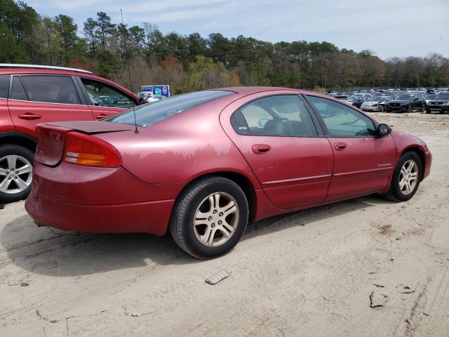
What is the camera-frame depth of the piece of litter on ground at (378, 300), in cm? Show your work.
Edge pixels: (369, 299), (388, 299)
True size across the view ≈ 13.5 cm
Size in the image = 388 - 369 = 19 px
Focal length ≈ 380 px
Distance from the camera = focal length · true size / size in the image = 380 · 13.5 / 19 = 270.0 cm
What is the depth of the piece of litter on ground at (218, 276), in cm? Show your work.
Edge pixels: (207, 283), (228, 271)
True size across the view ≈ 18.7 cm
Size in the image = √((228 - 207)² + (283 - 271)²) = 24 px
Distance from the camera = focal length · true size / size in the image = 380 · 18.7 / 24 = 296.1 cm
